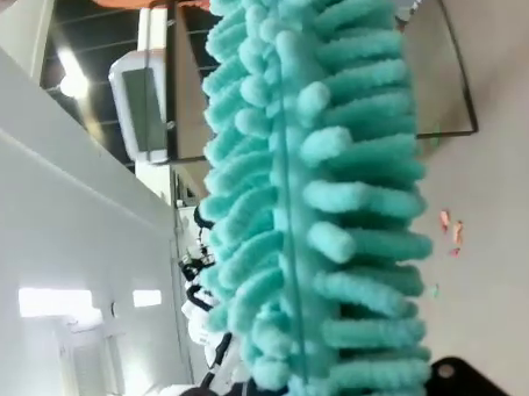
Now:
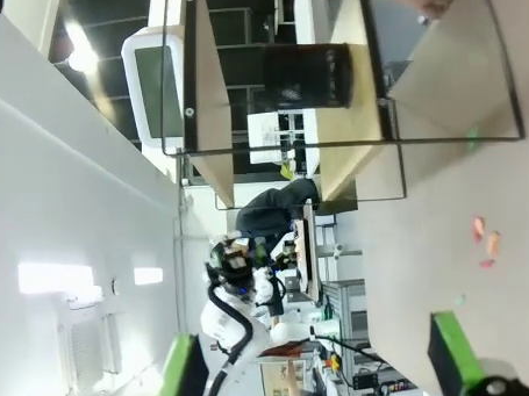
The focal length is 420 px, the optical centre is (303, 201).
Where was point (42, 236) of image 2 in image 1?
[40, 260]
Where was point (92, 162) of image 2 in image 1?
[87, 186]
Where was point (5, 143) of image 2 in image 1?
[1, 169]
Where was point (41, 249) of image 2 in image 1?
[40, 272]
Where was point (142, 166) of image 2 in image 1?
[136, 189]
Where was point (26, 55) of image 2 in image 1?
[18, 82]
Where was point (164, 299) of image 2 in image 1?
[163, 320]
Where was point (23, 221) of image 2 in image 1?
[22, 245]
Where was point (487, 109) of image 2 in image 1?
[447, 106]
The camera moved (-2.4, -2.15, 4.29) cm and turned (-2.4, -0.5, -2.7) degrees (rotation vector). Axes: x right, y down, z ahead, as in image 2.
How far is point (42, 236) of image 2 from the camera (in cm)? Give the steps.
Same point in image 1: (40, 260)
Lens distortion: too large to triangulate
Depth by eye ~ 235.8 cm
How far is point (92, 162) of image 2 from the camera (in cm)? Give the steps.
Same point in image 1: (87, 186)
Lens distortion: too large to triangulate
Depth by eye ~ 315.5 cm
